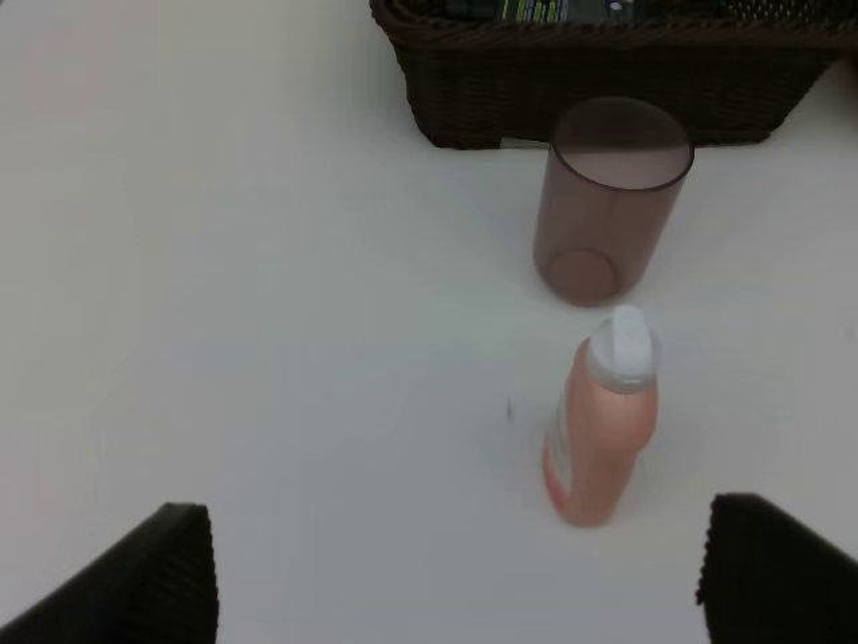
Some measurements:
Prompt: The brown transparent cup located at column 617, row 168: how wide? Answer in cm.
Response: 6.4 centimetres

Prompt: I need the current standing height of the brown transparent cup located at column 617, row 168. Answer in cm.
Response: 10.4 centimetres

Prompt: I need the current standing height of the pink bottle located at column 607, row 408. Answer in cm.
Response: 13.2 centimetres

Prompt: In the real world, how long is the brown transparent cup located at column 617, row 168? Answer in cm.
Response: 11.2 centimetres

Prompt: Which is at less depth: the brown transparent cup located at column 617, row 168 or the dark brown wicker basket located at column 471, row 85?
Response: the brown transparent cup

